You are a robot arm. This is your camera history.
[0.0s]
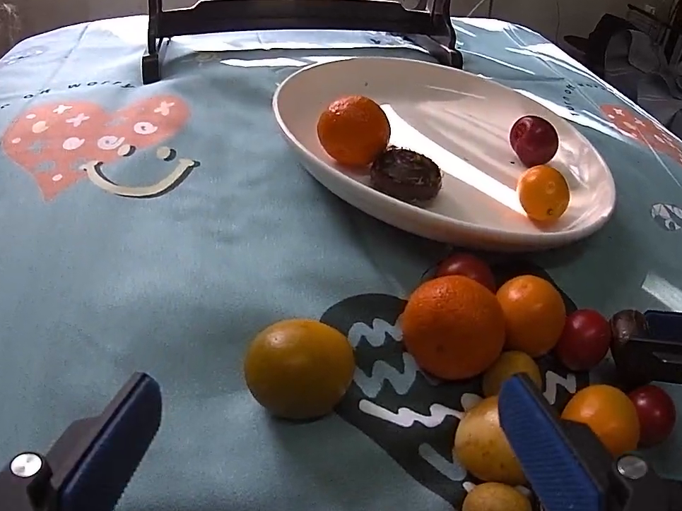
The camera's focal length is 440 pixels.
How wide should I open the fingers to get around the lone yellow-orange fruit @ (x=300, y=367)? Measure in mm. About 41 millimetres
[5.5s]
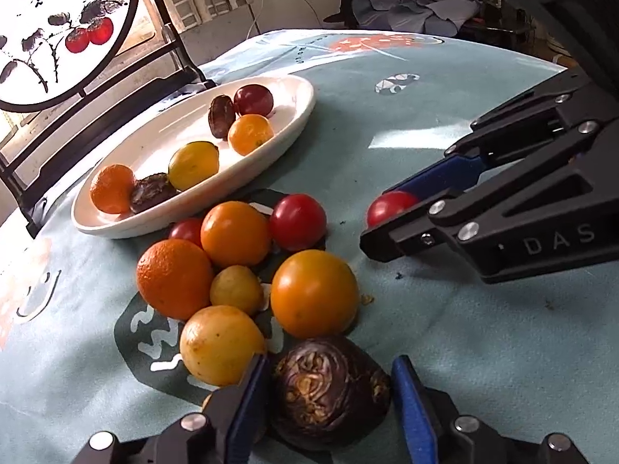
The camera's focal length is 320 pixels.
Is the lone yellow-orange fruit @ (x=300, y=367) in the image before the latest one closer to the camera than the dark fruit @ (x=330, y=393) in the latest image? No
